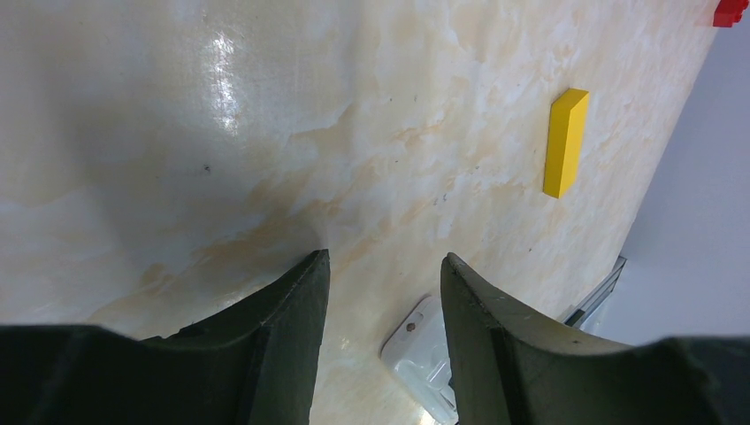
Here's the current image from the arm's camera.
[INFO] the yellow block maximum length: 0.078 metres
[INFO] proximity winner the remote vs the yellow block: The remote
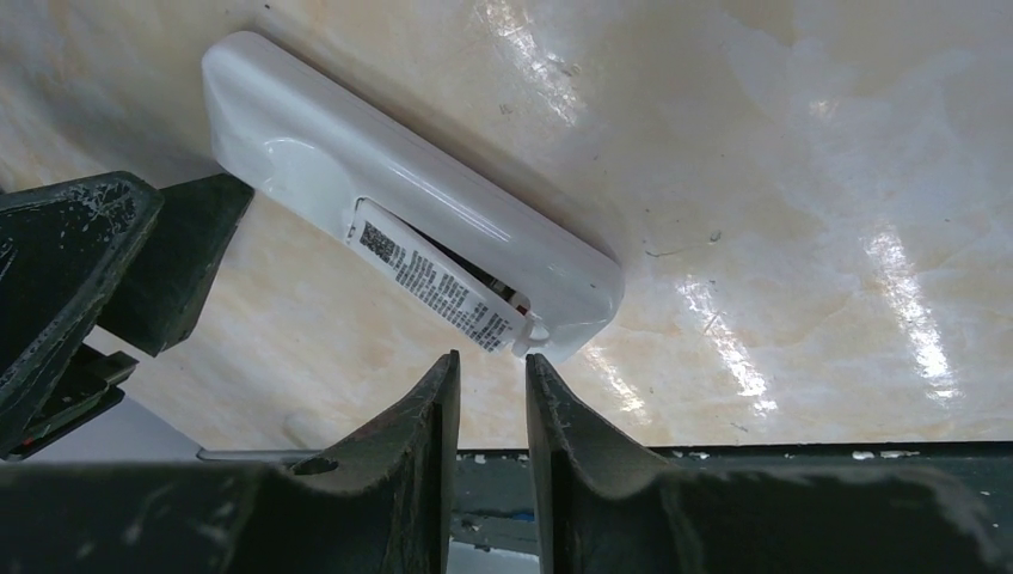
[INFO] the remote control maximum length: 0.128 metres
